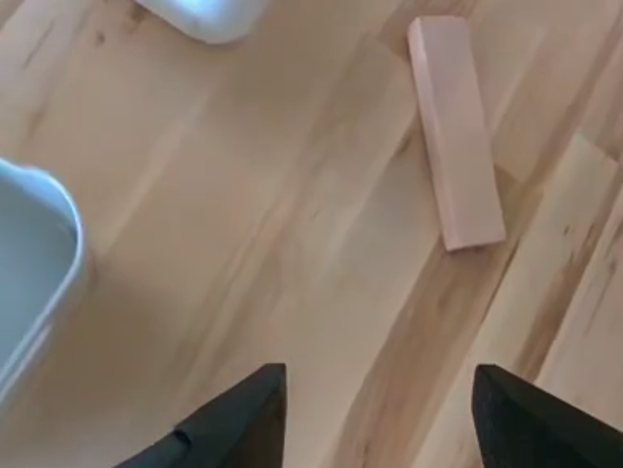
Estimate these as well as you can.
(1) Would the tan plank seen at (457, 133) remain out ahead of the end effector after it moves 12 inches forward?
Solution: No.
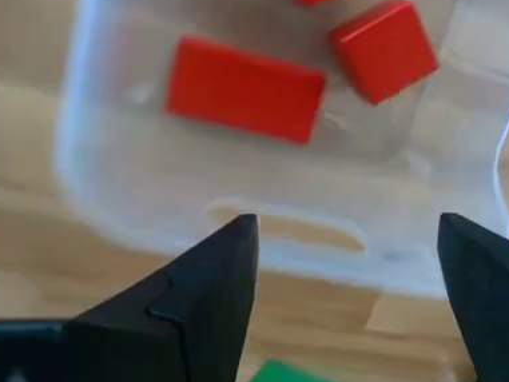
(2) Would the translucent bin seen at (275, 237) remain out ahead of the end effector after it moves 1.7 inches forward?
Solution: Yes.
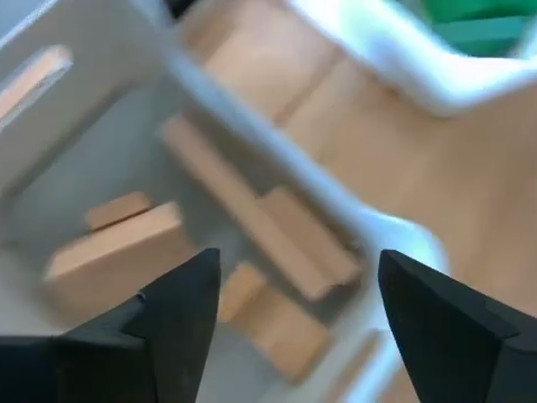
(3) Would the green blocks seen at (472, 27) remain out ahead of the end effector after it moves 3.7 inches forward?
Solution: Yes.
